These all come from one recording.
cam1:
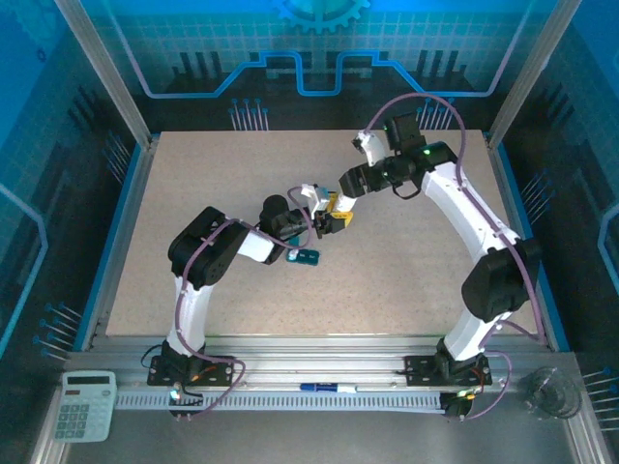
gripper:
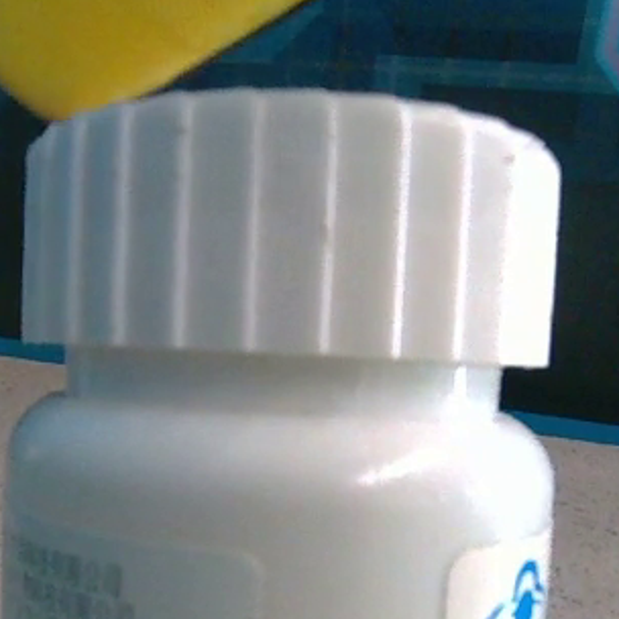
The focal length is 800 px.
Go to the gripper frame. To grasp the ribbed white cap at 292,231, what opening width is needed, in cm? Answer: about 1.7 cm
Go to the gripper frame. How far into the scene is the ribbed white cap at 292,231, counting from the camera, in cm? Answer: about 5.1 cm
